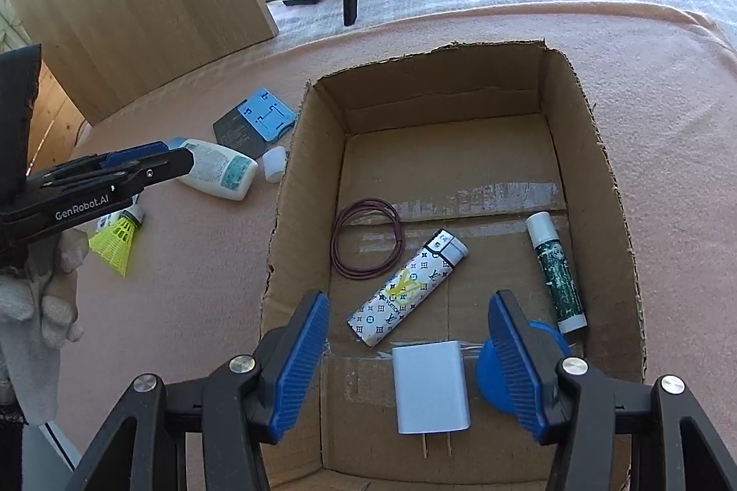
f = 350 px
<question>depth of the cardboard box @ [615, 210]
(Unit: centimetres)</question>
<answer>Roughly 13.9 centimetres.</answer>
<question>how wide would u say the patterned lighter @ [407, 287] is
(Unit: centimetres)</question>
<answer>Roughly 2.3 centimetres.</answer>
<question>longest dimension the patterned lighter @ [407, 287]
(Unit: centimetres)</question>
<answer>Roughly 8.2 centimetres.</answer>
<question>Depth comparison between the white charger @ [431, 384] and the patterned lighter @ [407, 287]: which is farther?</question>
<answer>The patterned lighter.</answer>
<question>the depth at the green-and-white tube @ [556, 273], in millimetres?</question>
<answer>Roughly 173 millimetres.</answer>
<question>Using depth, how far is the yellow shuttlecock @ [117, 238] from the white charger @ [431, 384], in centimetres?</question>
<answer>Roughly 34.7 centimetres.</answer>
